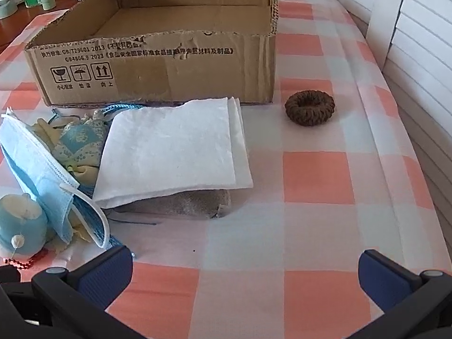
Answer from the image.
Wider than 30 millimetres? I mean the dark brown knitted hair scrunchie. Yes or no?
yes

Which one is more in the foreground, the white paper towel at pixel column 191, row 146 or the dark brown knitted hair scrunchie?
the white paper towel

